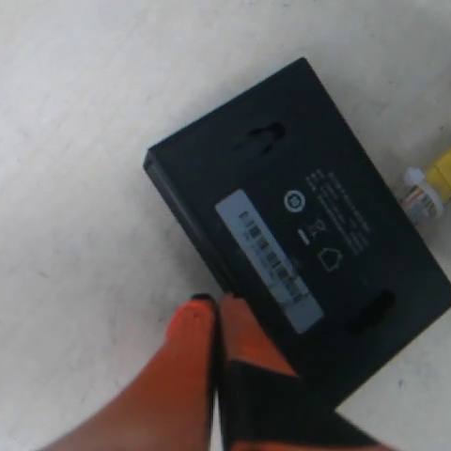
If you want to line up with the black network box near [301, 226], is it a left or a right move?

Right.

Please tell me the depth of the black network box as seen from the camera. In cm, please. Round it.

12 cm.

